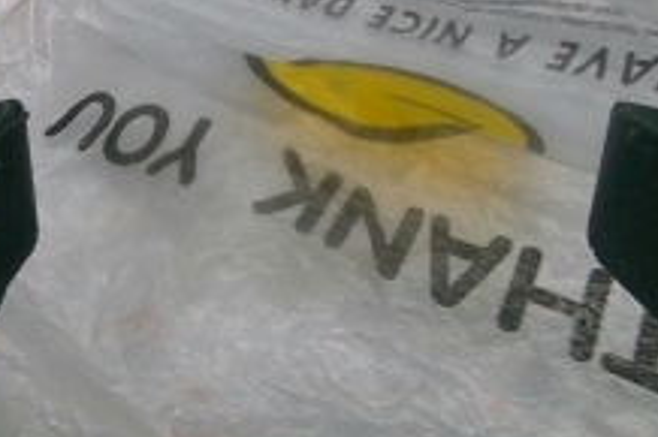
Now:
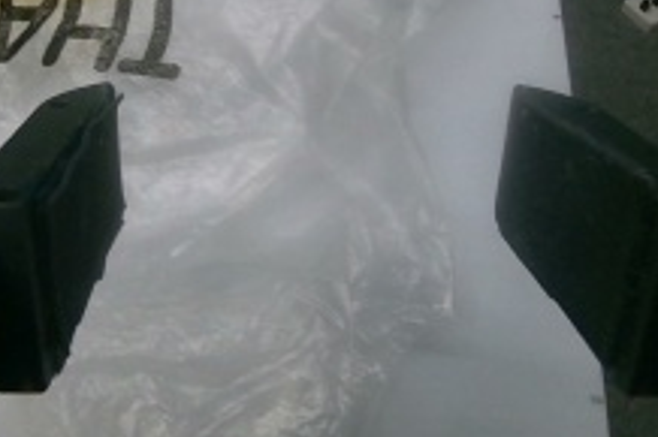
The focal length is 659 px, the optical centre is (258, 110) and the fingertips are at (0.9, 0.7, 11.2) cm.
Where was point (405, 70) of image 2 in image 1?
out of view
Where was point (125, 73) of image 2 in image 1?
[612, 373]
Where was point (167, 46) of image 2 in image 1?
out of view
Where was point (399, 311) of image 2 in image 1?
out of view
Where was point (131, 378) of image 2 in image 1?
out of view
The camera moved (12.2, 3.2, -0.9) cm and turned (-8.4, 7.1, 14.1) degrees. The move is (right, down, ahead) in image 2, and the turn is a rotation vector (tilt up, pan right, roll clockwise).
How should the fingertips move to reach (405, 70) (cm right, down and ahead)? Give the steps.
In image 1: out of view, so can't triangulate
Estimated depth ≈ 20.8 cm
Right of the camera = (x - centre x) · depth / focal length = (405 - 258) · 20.8 / 659 = 4.6 cm
Down from the camera = (y - centre y) · depth / focal length = (70 - 110) · 20.8 / 659 = -1.3 cm
From the fingertips = (right, down, depth) - fingertips = (4.6, -1.3, 20.8) - (0.9, 0.7, 11.2) = (3.7, -2.0, 9.6) cm
Between the fingers? no
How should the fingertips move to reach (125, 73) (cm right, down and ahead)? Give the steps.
In image 1: (612, 373)
Lens distortion: small
With the camera's turn undone = (612, 373) rotated by (8.4, -7.1, -14.1) degrees = (539, 181)
Disparity in x = 539 - 125 = 414 px
Pixels from centre = 539 - 258 = 281 px
Depth = (focal length · move right - pixels from centre · move ahead) / disparity = (659 · 12.2 - 281 · (-0.9)) / 414 = (8039.8 - (-252.9)) / 414 = 8292.7 / 414 = 20.0 cm
Right of the camera = (x - centre x) · depth / focal length = (125 - 258) · 20.0 / 659 = -4.0 cm
Down from the camera = (y - centre y) · depth / focal length = (73 - 110) · 20.0 / 659 = -1.1 cm
From the fingertips = (right, down, depth) - fingertips = (-4.0, -1.1, 20.0) - (0.9, 0.7, 11.2) = (-4.9, -1.8, 8.8) cm
Between the fingers? no
